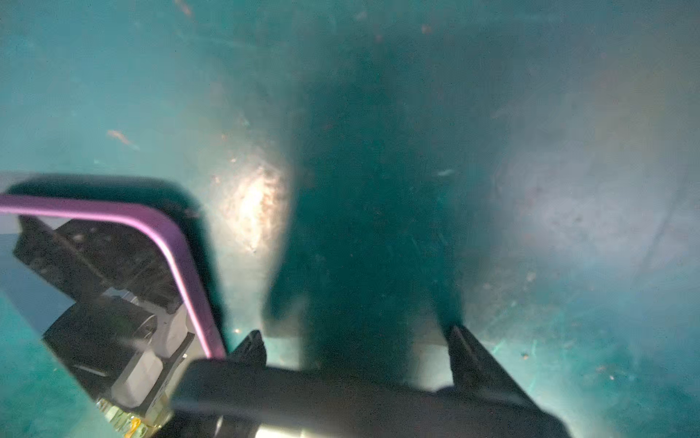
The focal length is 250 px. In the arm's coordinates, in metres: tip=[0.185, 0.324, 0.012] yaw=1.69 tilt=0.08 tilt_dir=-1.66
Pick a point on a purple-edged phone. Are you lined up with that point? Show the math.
Purple-edged phone: pixel (113, 284)
Going straight down, the gripper lands at: (349, 332)
Gap right in the image ≈ -0.083 m
Gap up in the image ≈ 0.025 m
Image right, in the arm's axes = (cos(yaw), sin(yaw)) = (cos(1.69), sin(1.69)) = (-0.119, 0.993)
Image up, in the arm's axes = (-sin(yaw), cos(yaw)) = (-0.993, -0.119)
Move = gap right · image right + gap up · image up = -0.083 · (-0.119, 0.993) + 0.025 · (-0.993, -0.119) = (-0.015, -0.085) m
Target = tip + move = (0.185, 0.324) + (-0.015, -0.085) = (0.170, 0.239) m
Distance to move = √((-0.015)² + (-0.085)²) = 0.086 m
Lined up (within 0.02 m)? 0.086 ≥ 0.02, so no
